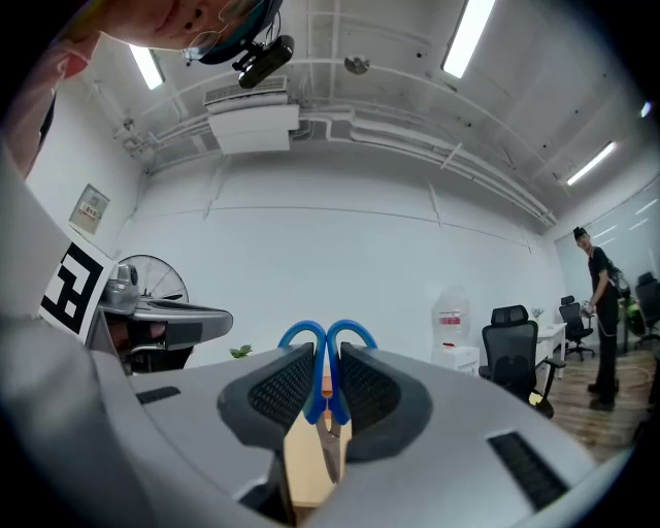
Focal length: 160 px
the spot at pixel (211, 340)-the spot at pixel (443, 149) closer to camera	the spot at pixel (211, 340)
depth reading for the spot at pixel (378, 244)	1.37 meters
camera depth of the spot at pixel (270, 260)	1.26 meters
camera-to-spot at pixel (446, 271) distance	1.33 meters
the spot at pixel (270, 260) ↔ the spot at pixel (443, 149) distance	2.12 meters
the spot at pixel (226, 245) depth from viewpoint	1.27 meters
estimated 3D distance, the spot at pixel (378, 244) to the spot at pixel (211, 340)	1.65 meters
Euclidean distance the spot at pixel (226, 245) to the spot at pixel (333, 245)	0.98 meters
